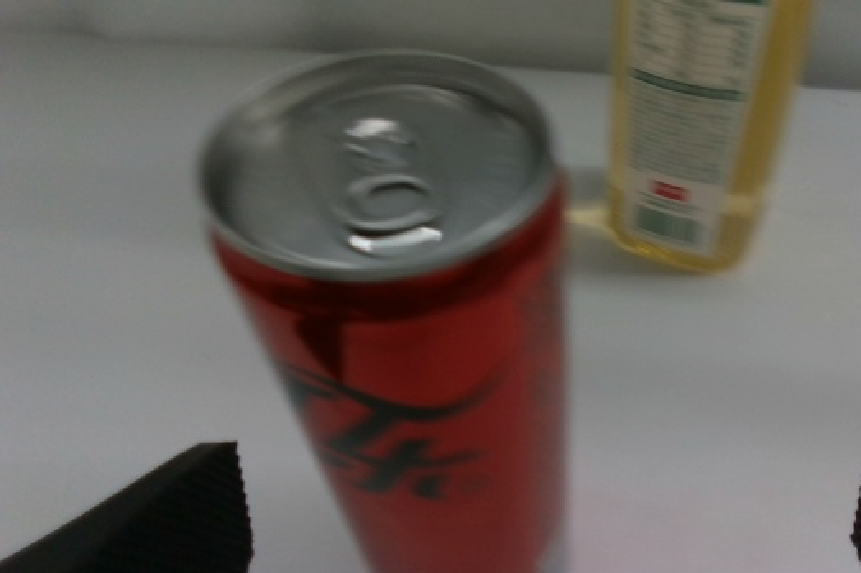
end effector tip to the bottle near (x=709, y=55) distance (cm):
16.1
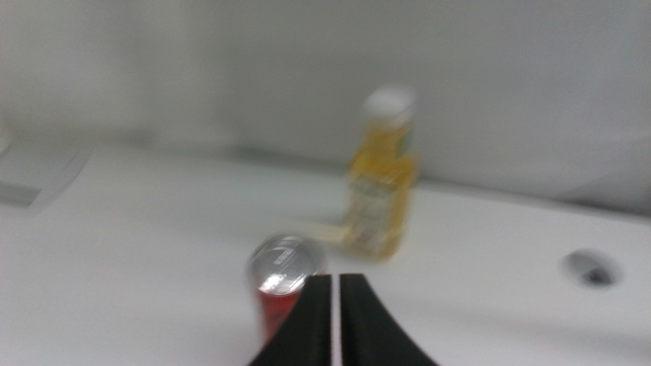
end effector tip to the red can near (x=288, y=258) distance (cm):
24.0
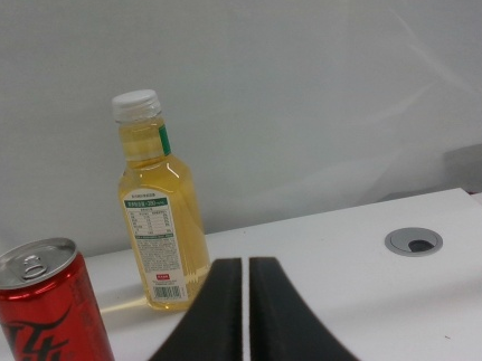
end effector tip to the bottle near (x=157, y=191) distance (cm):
31.9
